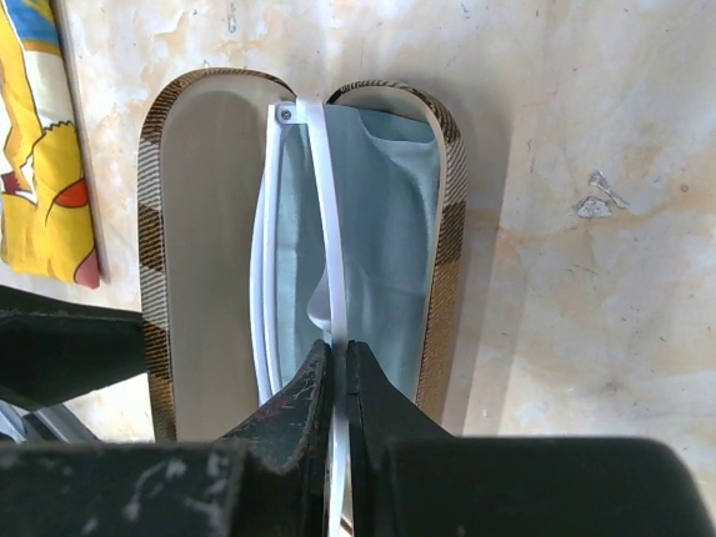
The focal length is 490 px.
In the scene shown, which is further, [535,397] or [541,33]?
[535,397]

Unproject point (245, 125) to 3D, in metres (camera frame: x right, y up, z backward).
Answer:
(-0.031, 0.040, -0.136)

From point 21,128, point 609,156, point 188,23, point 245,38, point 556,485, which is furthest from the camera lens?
point 21,128

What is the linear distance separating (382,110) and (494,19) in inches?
1.49

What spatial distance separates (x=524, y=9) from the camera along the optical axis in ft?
0.419

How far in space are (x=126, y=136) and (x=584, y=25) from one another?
0.763ft

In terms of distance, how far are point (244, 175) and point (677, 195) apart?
111 mm

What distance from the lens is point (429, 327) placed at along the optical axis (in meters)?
0.139

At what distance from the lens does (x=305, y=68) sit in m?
0.177

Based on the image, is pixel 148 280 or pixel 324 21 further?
pixel 324 21

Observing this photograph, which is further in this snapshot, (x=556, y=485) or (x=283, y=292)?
(x=283, y=292)

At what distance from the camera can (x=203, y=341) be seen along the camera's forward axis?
0.140 metres

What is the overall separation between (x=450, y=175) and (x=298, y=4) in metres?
0.093

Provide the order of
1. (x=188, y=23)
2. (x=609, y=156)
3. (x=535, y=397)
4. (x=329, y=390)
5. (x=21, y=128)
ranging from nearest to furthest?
(x=329, y=390) → (x=609, y=156) → (x=535, y=397) → (x=188, y=23) → (x=21, y=128)

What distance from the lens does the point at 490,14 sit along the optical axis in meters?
0.133

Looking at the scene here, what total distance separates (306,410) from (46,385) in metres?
0.126

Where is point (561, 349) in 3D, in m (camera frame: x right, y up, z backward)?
(0.059, -0.023, -0.140)

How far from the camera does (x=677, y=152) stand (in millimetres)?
113

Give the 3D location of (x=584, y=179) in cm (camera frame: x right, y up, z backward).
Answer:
(5.9, 2.3, -12.7)

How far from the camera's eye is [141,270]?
0.415 feet

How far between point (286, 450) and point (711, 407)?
110mm

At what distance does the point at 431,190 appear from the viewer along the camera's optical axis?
14.7cm

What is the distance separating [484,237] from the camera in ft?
0.486
